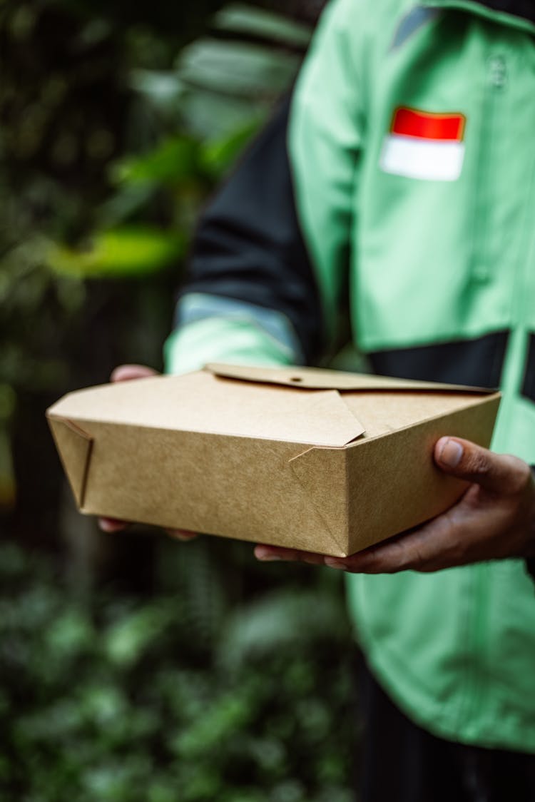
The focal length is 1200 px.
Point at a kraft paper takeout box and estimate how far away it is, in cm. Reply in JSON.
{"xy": [269, 452], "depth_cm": 61.2}
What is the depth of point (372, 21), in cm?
81.4
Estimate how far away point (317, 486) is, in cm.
60.2
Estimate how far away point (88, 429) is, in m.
0.675
